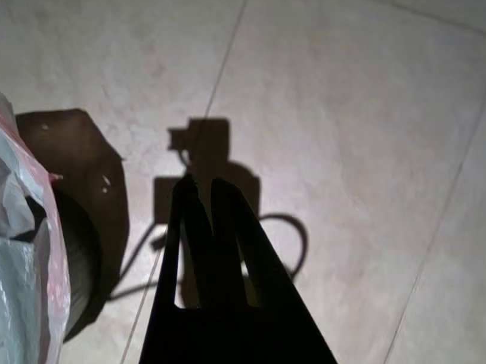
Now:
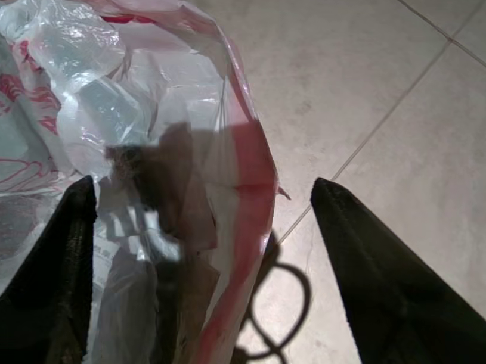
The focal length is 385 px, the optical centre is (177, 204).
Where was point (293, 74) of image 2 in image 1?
[138, 46]
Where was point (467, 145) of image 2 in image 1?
[304, 48]
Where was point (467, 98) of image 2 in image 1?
[290, 7]
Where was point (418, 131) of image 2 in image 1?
[259, 52]
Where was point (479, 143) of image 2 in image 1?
[313, 42]
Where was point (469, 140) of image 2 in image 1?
[303, 43]
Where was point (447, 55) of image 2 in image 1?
out of view
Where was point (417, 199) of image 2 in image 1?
[277, 110]
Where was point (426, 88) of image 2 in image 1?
[254, 12]
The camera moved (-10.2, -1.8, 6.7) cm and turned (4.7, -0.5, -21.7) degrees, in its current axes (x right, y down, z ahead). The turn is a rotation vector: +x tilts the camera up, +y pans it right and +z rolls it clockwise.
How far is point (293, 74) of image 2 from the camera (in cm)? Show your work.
In image 1: (138, 46)
Lens distortion: small
Corrected for the turn = (138, 46) rotated by (-4.7, 0.5, 21.7) degrees = (196, 79)
Shift in x = 196 - 293 = -97 px
Pixels from centre = 196 - 177 = 19 px
Depth = (focal length * move right - pixels from centre * move ahead) / shift = (385 * (-10.2) - 19 * 6.7) / (-97) = (-3927 - 127.3) / (-97) = -4054.3 / (-97) = 41.8 cm
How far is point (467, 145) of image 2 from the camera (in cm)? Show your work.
In image 1: (304, 48)
Lens distortion: too large to triangulate
Estimated depth ≈ 40.6 cm
